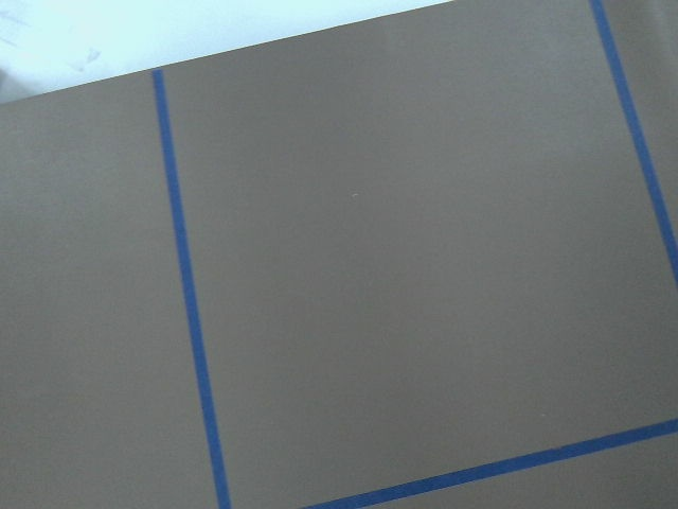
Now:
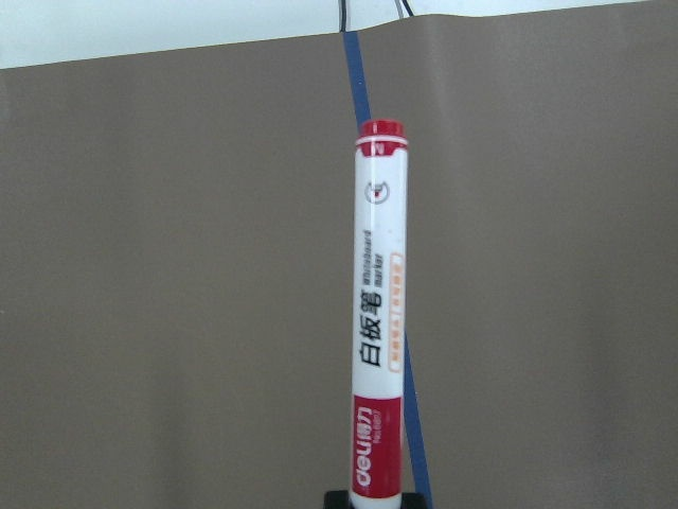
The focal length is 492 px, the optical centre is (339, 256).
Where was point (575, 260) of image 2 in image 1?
out of view
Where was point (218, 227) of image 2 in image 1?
[506, 121]
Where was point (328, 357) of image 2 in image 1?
[604, 210]
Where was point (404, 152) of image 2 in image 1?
out of view
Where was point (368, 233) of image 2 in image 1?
out of view
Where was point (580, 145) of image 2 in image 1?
out of view
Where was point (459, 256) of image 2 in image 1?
out of view
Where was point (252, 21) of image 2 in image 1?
out of view
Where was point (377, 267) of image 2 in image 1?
out of view
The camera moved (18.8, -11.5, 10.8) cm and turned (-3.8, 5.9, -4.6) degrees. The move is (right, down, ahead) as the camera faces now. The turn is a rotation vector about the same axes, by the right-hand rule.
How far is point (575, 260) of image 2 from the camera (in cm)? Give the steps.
Match in image 1: out of view, so can't triangulate
Depth by eye ≈ 32.2 cm
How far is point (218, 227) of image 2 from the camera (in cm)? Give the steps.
Match in image 1: (506, 121)
Lens distortion: small
Without the rotation = (506, 121) rotated by (3.8, -5.9, 4.6) degrees = (465, 102)
Disparity in x = 465 − 218 = 247 px
Pixels from centre = 465 − 339 = 126 px
Depth = (focal length × move right − pixels from centre × move ahead) ÷ disparity = (492 × 18.8 − 126 × 10.8) ÷ 247 = (9249.6 − 1360.8) ÷ 247 = 7888.8 ÷ 247 = 31.9 cm
